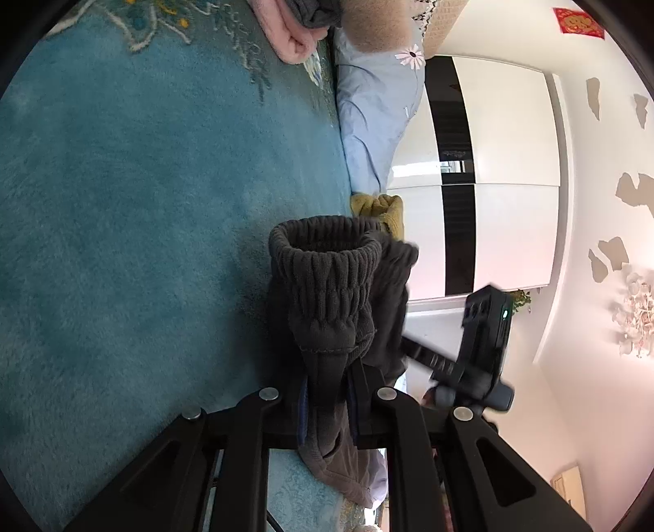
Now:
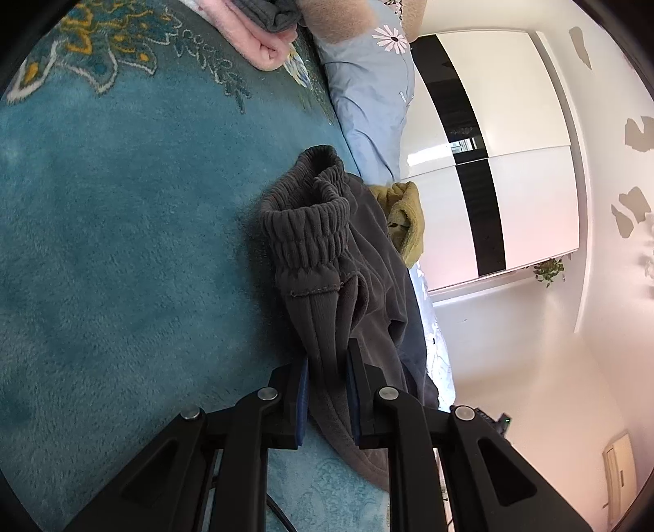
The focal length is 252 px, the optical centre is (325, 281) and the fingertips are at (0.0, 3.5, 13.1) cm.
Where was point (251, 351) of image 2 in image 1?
[245, 354]
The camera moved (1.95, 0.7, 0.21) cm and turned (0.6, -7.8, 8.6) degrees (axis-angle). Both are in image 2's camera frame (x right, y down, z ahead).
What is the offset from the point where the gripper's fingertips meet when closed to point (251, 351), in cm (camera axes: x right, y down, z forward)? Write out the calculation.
In image 1: (245, 354)
Lens distortion: small
With the camera's turn undone = (245, 354) rotated by (-0.6, 7.8, -8.6) degrees = (293, 363)
Disparity in x = 293 - 251 = 42 px
Pixels from centre = 293 - 325 = -32 px
Depth = (focal length · move right - pixels from centre · move ahead) / disparity = (252 · 1.95 - (-32) · 0.21) / 42 = (491.4 - (-6.72)) / 42 = 498.12 / 42 = 11.9 cm
Right of the camera ≈ -3.7 cm
Down from the camera ≈ 3.5 cm
Offset = (right, down, depth) - fingertips = (-3.7, 3.5, 11.9) - (0.0, 3.5, 13.1) = (-3.7, 0.0, -1.2) cm
Would closing now pinch that exact spot? maybe
